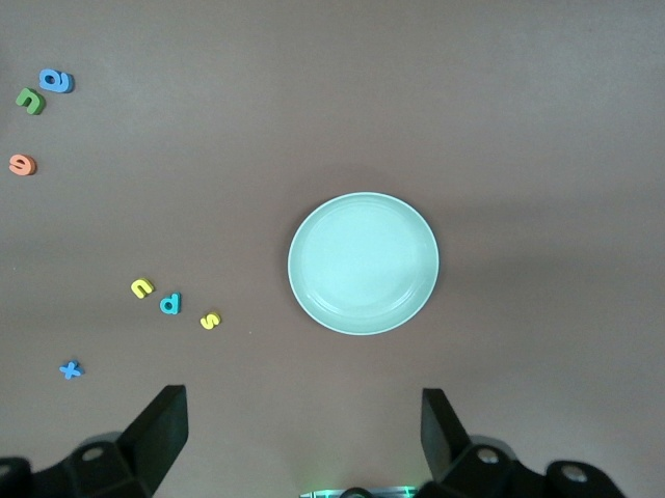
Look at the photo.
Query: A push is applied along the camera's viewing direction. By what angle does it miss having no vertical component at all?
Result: Roughly 74 degrees
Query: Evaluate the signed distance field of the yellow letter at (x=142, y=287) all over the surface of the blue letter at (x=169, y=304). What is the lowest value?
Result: Roughly 1.8 cm
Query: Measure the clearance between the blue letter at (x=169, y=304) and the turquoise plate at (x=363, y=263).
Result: Roughly 15.6 cm
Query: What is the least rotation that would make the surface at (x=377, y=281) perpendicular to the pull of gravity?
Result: Roughly 1 degree
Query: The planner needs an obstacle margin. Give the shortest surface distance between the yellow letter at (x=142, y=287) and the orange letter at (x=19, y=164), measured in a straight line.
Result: Roughly 18.3 cm
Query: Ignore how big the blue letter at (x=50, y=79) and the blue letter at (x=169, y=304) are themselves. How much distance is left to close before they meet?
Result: Roughly 27.9 cm
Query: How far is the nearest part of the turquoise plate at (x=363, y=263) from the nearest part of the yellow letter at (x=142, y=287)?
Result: Roughly 19.1 cm
